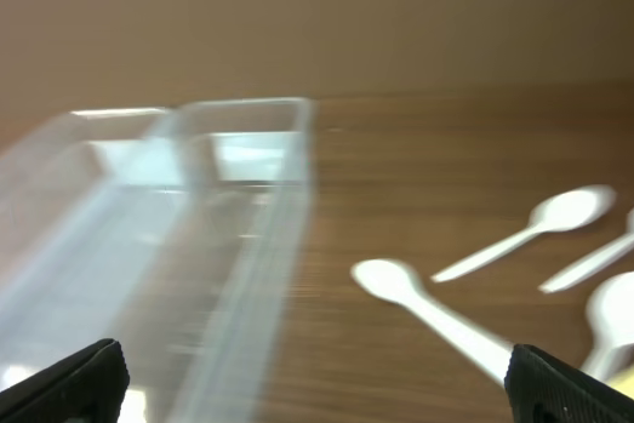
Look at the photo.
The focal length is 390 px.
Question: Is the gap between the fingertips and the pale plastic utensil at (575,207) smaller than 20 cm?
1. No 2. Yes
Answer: 1

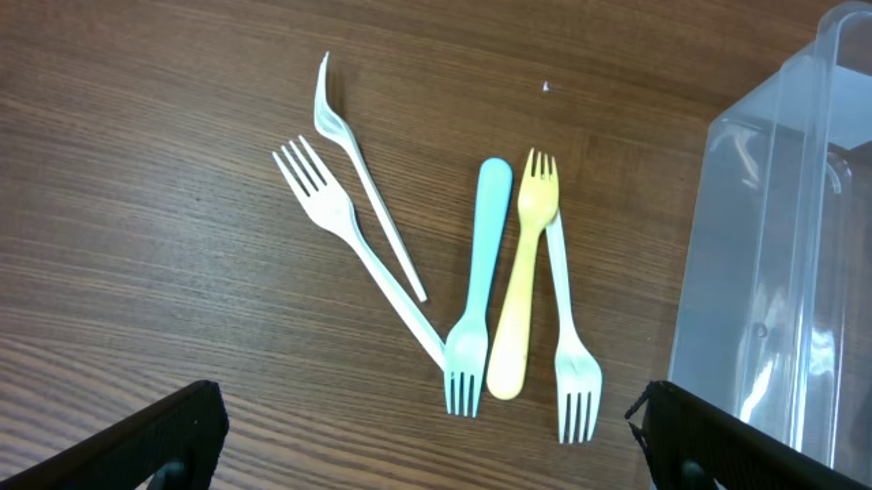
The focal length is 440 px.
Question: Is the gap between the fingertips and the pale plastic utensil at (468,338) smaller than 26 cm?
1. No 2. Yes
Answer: 2

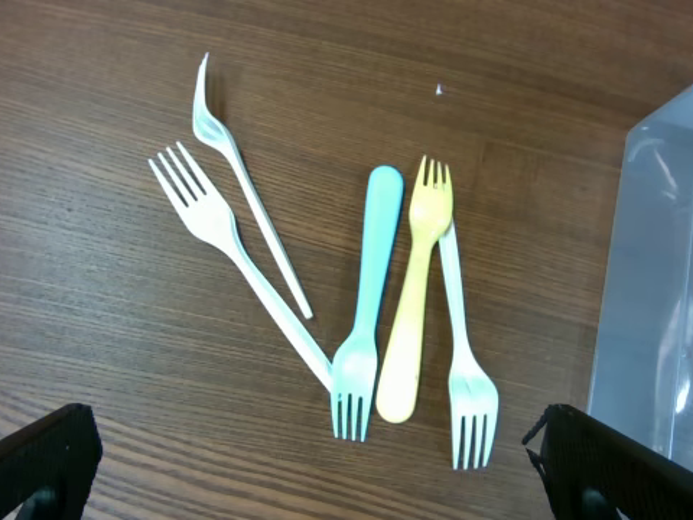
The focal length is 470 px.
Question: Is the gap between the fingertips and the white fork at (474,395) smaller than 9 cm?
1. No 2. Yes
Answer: 1

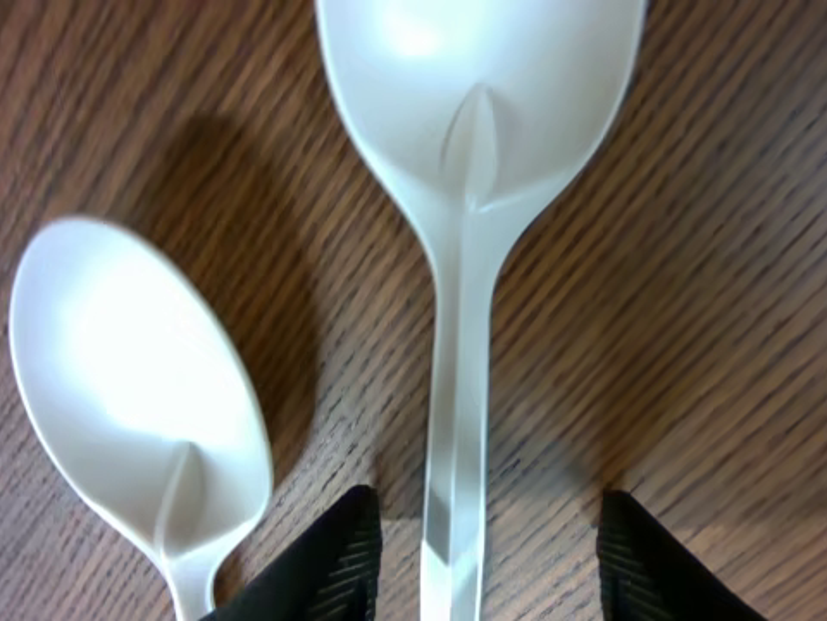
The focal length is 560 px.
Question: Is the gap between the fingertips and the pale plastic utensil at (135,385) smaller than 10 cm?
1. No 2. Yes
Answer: 2

